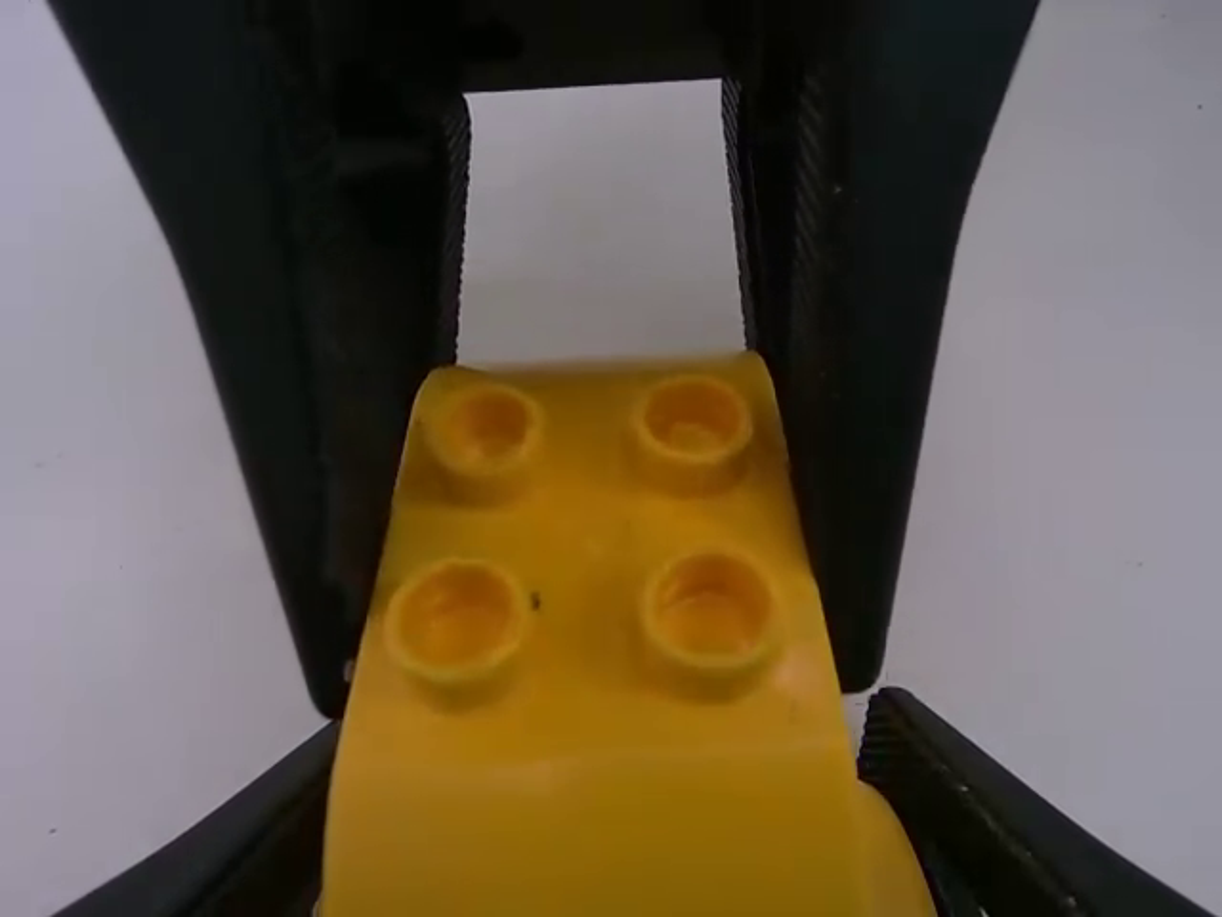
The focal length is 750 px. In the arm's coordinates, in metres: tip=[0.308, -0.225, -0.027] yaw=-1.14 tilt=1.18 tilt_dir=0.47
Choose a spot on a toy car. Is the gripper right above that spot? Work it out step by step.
Toy car: at (594, 822)
Where the gripper would land: (631, 736)
Offset right in the picture: about 0.002 m
Offset up in the picture: about -0.023 m
Picture right, in the arm's axes = (cos(yaw), sin(yaw)) = (cos(-1.14), sin(-1.14)) = (0.418, -0.909)
Picture up, in the arm's axes = (-sin(yaw), cos(yaw)) = (0.909, 0.418)
Move = offset right * picture right + offset up * picture up = 0.002 * (0.418, -0.909) + (-0.023) * (0.909, 0.418) = (-0.020, -0.011) m
Target = tip + move = (0.308, -0.225) + (-0.020, -0.011) = (0.288, -0.236) m
Length of the move = sqrt((-0.020)^2 + (-0.011)^2) = 0.023 m
Lined up (within 0.02 m)? 0.023 >= 0.02, so no
